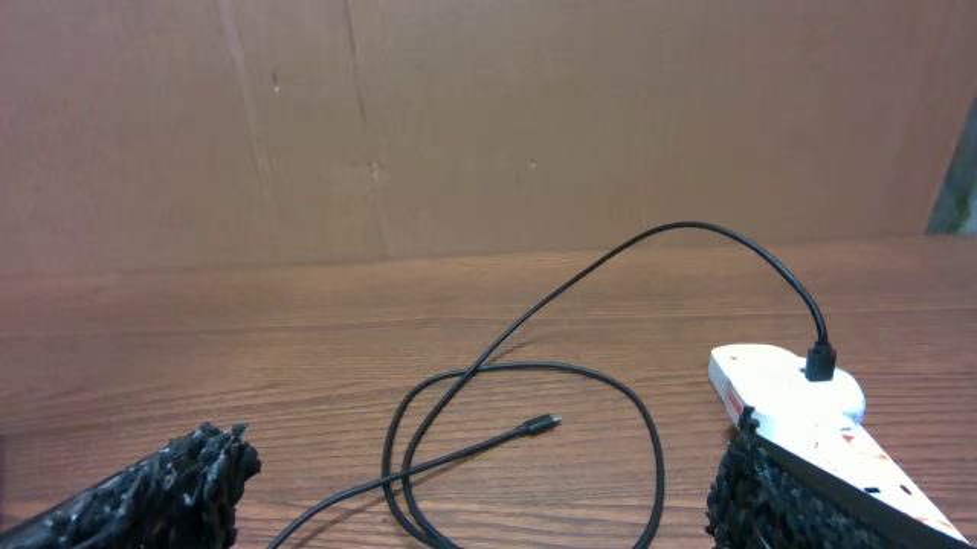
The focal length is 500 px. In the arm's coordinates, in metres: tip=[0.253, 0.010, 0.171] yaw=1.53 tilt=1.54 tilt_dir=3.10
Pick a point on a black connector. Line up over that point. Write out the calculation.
Black connector: pixel (819, 371)
Going straight down, the gripper lands: below the picture
Error right in the picture ~ 0.185 m
Error up in the picture ~ 0.161 m
Picture right, in the arm's axes = (cos(yaw), sin(yaw)) = (cos(1.53), sin(1.53)) = (0.041, 0.999)
Picture up, in the arm's axes = (-sin(yaw), cos(yaw)) = (-0.999, 0.041)
Move = error right * picture right + error up * picture up = 0.185 * (0.041, 0.999) + 0.161 * (-0.999, 0.041) = (-0.153, 0.191) m
New position = tip + move = (0.253, 0.010) + (-0.153, 0.191) = (0.100, 0.201) m
Length of the move = sqrt((-0.153)**2 + 0.191**2) = 0.245 m
Already lined up (within 0.02 m)? 0.245 >= 0.02, so no
